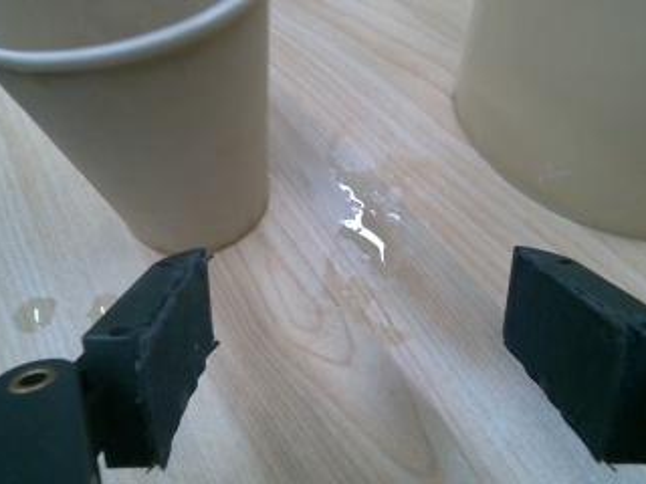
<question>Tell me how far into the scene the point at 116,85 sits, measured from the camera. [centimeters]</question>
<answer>8.3 centimeters.</answer>
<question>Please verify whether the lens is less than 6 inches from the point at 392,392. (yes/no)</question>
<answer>Yes.</answer>
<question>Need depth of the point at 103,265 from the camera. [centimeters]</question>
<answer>14.6 centimeters.</answer>
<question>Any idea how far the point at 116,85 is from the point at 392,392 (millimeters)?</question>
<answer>103 millimeters.</answer>
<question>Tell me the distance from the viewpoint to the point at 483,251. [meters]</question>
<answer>0.153 meters.</answer>
